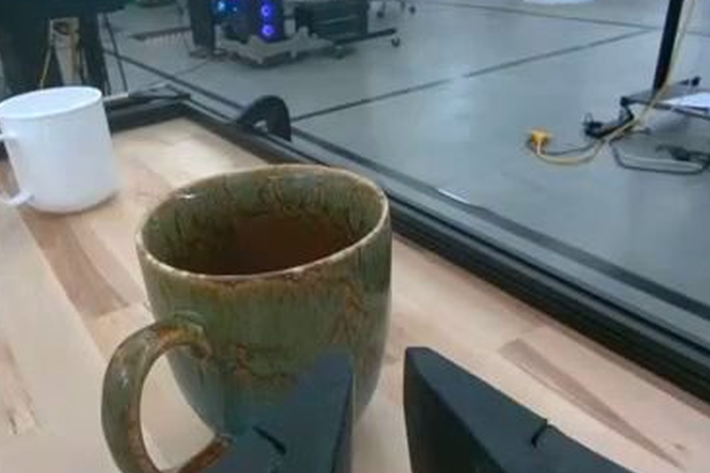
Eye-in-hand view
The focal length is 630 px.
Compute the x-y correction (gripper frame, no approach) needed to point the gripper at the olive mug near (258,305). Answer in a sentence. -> The sideways and vertical offset from the gripper's axis to the olive mug near (258,305) is 3.0 centimetres left and 3.3 centimetres down.
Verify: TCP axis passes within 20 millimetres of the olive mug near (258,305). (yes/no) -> No.
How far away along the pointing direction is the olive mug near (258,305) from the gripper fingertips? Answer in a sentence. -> Measured along the approach axis, the fingertips are short of the olive mug near (258,305) by 10.0 centimetres.
